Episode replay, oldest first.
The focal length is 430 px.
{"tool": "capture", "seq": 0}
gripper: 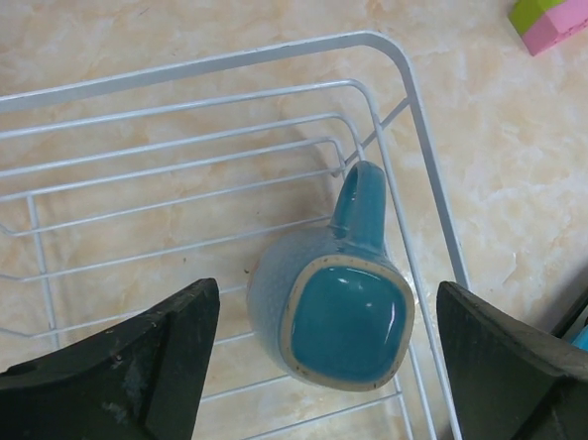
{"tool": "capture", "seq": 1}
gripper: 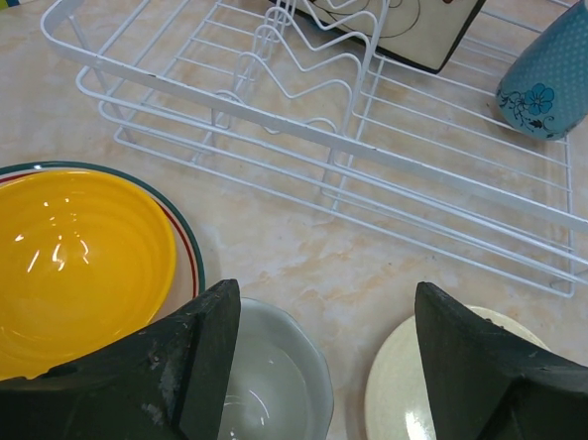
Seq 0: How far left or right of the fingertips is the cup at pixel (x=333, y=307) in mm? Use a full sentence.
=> Relative to the jaws, the side-to-side position of the cup at pixel (x=333, y=307) is 3 mm right.
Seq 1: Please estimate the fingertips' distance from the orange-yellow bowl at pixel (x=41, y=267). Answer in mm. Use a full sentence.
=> From the end effector fingertips to the orange-yellow bowl at pixel (x=41, y=267) it is 192 mm.
